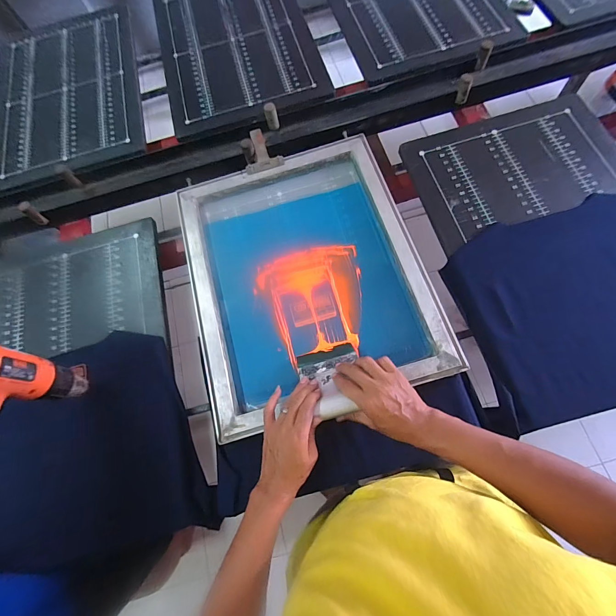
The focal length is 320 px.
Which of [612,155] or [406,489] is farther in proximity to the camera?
[612,155]

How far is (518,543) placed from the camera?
9.43 inches

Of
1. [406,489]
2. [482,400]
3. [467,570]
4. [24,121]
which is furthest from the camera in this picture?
[24,121]

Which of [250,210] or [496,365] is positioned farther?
[250,210]

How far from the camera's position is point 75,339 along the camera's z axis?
622 millimetres

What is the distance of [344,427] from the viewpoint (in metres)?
0.526

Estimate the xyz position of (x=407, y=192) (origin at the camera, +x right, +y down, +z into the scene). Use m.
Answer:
(0.215, -0.250, 0.683)

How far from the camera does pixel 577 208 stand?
1.915ft

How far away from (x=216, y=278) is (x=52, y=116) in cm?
68.5

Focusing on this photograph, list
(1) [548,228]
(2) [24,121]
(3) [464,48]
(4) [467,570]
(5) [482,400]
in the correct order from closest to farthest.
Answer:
1. (4) [467,570]
2. (5) [482,400]
3. (1) [548,228]
4. (3) [464,48]
5. (2) [24,121]

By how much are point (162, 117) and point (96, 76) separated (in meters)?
0.240

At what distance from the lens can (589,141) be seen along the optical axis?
0.623 m

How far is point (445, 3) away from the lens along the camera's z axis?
78.2cm

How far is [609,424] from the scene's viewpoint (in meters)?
1.144

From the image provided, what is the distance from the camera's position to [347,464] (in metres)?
0.513

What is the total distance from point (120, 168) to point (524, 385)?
3.056ft

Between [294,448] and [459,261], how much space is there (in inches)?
17.28

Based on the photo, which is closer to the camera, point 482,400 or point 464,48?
point 482,400

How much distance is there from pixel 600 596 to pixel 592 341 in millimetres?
485

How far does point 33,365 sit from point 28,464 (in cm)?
18.1

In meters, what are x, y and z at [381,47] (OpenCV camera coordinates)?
(0.177, -0.627, 0.762)

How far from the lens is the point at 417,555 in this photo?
10.32 inches

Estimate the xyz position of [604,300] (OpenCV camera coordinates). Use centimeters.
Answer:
(52.4, -1.3, 55.9)
